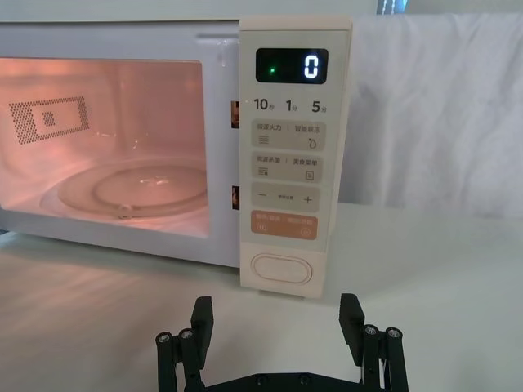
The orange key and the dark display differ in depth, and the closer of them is the dark display.
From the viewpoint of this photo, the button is 30.1 centimeters away.
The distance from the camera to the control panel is 25.9 centimeters.
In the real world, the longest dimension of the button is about 5.7 centimeters.
